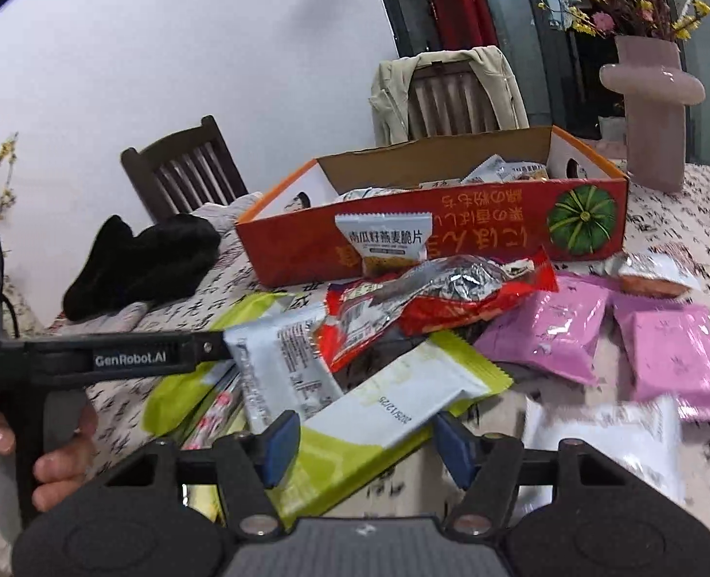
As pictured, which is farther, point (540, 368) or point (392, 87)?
point (392, 87)

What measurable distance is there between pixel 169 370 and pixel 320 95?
1716mm

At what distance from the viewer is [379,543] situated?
4.7 centimetres

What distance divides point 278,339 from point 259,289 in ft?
0.522

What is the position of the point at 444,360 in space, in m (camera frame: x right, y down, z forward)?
(0.045, 0.035, 0.175)

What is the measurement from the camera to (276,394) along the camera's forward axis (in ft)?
0.575

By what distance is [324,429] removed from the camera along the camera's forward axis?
6.14 inches

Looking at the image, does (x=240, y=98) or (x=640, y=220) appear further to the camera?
(x=240, y=98)

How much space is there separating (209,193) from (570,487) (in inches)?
43.52

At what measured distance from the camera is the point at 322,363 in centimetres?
18.6

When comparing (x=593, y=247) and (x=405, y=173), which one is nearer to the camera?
(x=593, y=247)

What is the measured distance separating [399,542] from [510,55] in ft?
7.368

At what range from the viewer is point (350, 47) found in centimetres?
144.4

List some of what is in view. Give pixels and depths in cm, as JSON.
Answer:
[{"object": "red box", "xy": [464, 235], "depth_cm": 25.6}, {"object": "green-and-white wrapper", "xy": [391, 411], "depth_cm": 15.6}]

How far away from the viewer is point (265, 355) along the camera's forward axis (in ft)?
0.614

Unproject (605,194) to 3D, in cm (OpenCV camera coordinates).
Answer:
(17.4, -7.2, 20.5)

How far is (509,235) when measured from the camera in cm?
24.6

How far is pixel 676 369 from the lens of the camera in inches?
4.70
